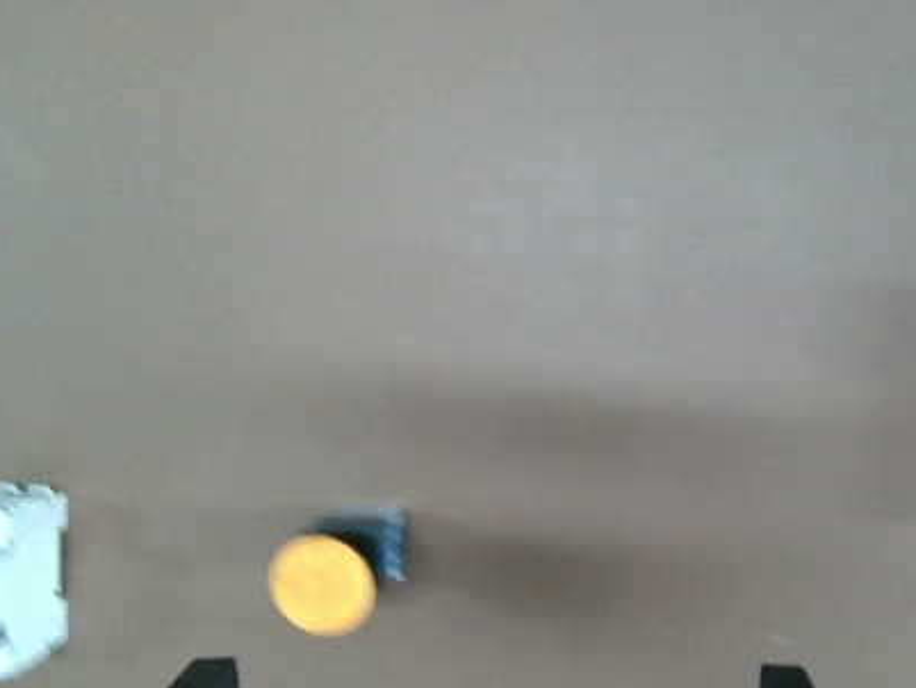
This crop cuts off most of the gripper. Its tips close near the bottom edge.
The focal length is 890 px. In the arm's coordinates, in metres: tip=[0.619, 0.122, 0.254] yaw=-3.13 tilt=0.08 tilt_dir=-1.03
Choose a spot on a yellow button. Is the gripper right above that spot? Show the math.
Yellow button: pixel (320, 579)
Going straight down, the gripper lands at: (561, 467)
Gap right in the image ~ -0.092 m
Gap up in the image ~ -0.032 m
Image right, in the arm's axes = (cos(yaw), sin(yaw)) = (cos(-3.13), sin(-3.13)) = (-1.000, -0.012)
Image up, in the arm's axes = (-sin(yaw), cos(yaw)) = (0.012, -1.000)
Move = gap right * image right + gap up * image up = -0.092 * (-1.000, -0.012) + (-0.032) * (0.012, -1.000) = (0.092, 0.033) m
Goal = tip + move = (0.619, 0.122) + (0.092, 0.033) = (0.711, 0.155) m
Distance to move = sqrt(0.092**2 + 0.033**2) = 0.098 m
Lined up (within 0.02 m)? 0.098 >= 0.02, so no
